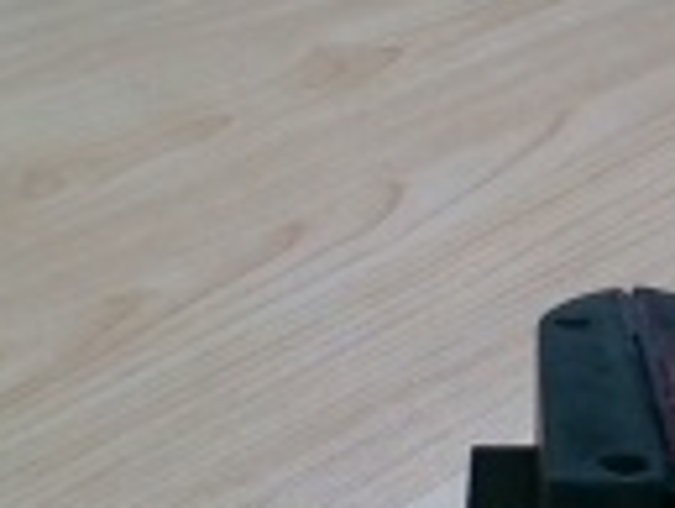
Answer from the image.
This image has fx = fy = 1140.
I need to know which is nearer the camera, the surface at [300, 259] or the surface at [238, 437]. the surface at [238, 437]
For this image, determine the depth of the surface at [536, 180]. about 32.6 cm
How far away does the surface at [667, 227] sit from the point where this was shot? about 30.7 cm
Report the depth value at the surface at [81, 180]. about 32.9 cm
In this picture, how far from the camera is the surface at [604, 170]? about 33.0 cm
From the surface at [667, 227], how far is the surface at [238, 437]? about 13.4 cm
Please compute the straight-line distance between the surface at [604, 170] and the surface at [609, 269]. about 4.6 cm
